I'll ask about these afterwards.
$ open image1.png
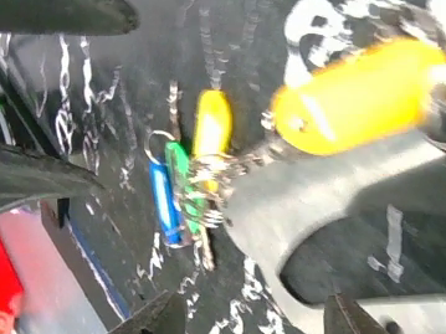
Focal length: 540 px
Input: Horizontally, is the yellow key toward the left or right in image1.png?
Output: right
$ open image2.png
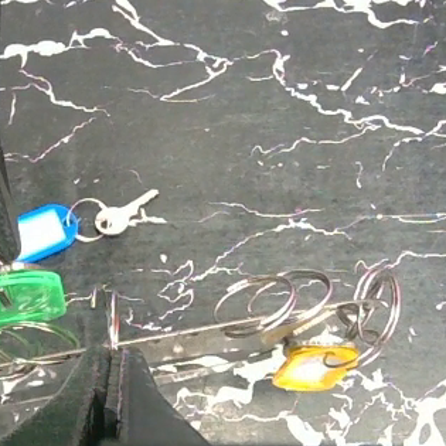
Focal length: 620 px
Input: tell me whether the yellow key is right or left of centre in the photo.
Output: right
